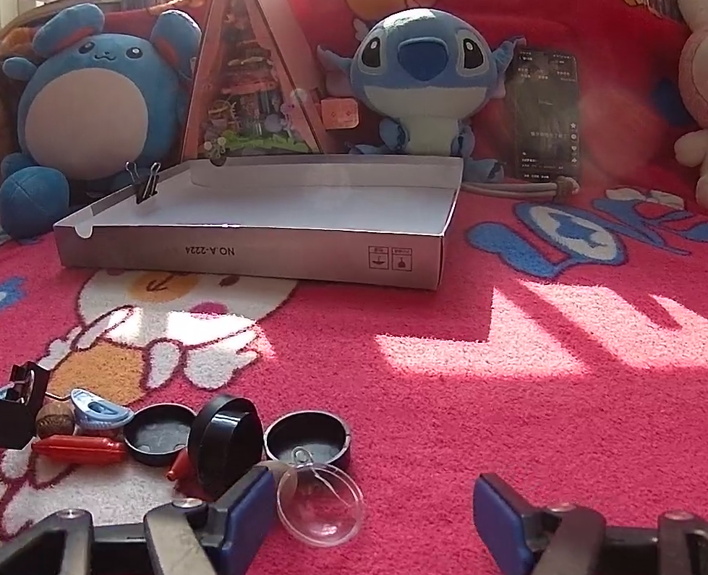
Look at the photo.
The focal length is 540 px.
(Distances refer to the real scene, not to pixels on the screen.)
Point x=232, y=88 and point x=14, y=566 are 55.7 centimetres apart.
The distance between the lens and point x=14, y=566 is 6.5 centimetres.
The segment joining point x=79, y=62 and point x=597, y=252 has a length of 54.9 centimetres.
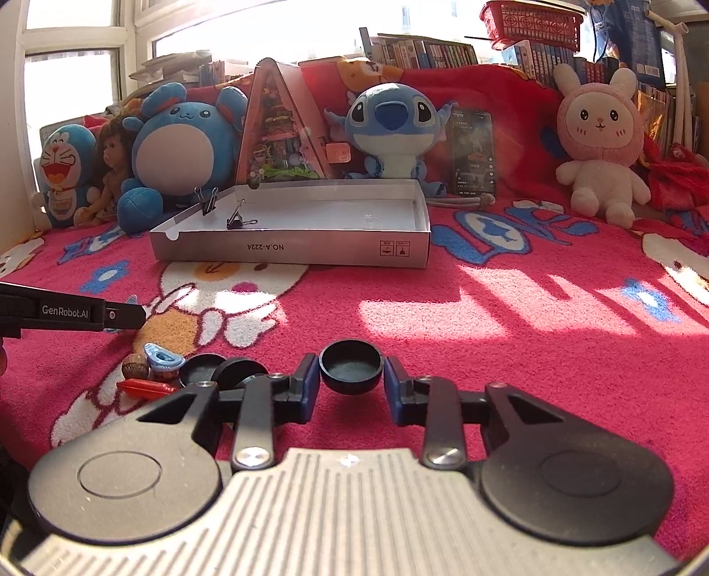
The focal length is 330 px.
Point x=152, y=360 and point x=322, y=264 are 17.4 centimetres apart.
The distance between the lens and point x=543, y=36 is 42.4 centimetres.
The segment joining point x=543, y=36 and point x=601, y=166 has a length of 29.5 centimetres.
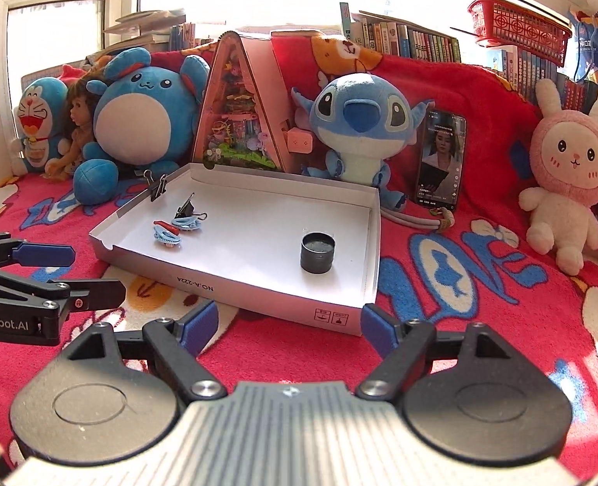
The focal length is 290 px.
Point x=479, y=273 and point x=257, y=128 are 36.1 centimetres apart.
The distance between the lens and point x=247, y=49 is 32.9 centimetres.
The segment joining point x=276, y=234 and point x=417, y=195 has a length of 24.3 centimetres.
